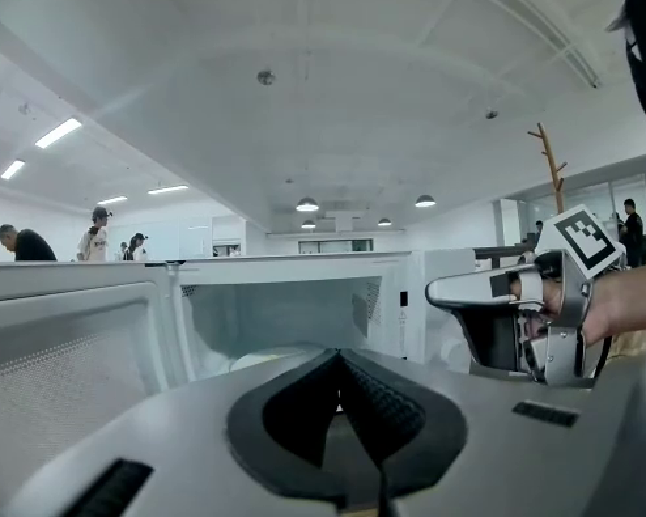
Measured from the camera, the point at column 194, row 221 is four hundred seventy-one centimetres away.
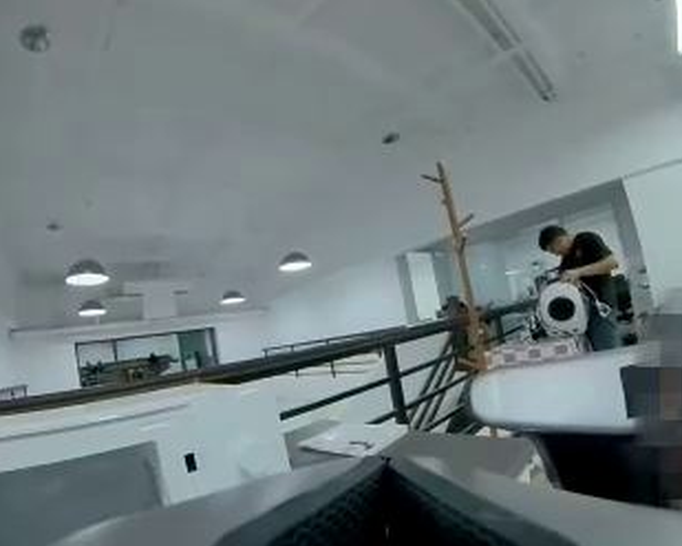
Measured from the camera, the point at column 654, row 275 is two hundred seventy-eight centimetres away.
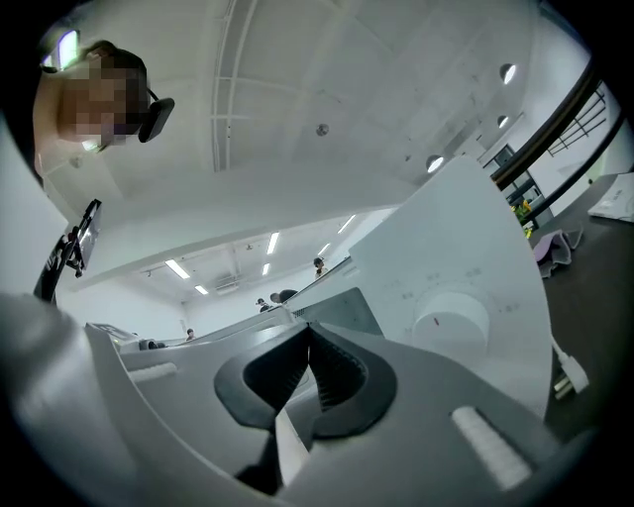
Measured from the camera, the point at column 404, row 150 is three hundred twenty-nine centimetres away.
